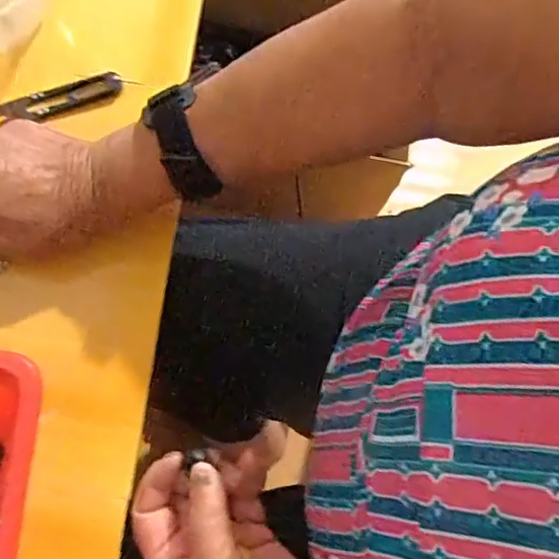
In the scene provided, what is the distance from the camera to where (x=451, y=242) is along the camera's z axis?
255 millimetres

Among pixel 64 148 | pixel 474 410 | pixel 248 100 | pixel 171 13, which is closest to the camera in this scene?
pixel 474 410

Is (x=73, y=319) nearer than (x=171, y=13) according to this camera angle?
Yes

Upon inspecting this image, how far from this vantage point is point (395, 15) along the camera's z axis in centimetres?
27.5

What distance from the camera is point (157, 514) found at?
340 millimetres

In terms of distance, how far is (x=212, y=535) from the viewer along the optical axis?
1.003 feet

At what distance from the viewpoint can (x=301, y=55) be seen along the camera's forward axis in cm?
29.7

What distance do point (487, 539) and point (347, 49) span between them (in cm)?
22.3

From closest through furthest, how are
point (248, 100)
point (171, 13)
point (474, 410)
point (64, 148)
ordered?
point (474, 410)
point (248, 100)
point (64, 148)
point (171, 13)

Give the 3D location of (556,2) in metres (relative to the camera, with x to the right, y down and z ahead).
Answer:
(0.114, -0.115, 0.246)

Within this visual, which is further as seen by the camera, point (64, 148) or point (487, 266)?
point (64, 148)

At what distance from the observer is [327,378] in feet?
1.25

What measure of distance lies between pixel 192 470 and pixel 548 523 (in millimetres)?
194

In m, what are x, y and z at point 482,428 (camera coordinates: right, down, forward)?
(0.074, 0.055, 0.220)

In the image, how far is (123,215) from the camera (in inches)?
14.16

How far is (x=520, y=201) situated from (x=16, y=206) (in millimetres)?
272

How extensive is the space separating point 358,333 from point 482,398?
0.488 ft

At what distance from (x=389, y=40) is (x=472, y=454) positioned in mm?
190

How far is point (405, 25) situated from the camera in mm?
275

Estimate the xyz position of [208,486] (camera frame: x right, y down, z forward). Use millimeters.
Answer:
(-41, 115, 320)

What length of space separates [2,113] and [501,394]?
382mm

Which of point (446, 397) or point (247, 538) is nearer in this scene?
point (446, 397)

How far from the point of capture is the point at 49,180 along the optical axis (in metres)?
0.34
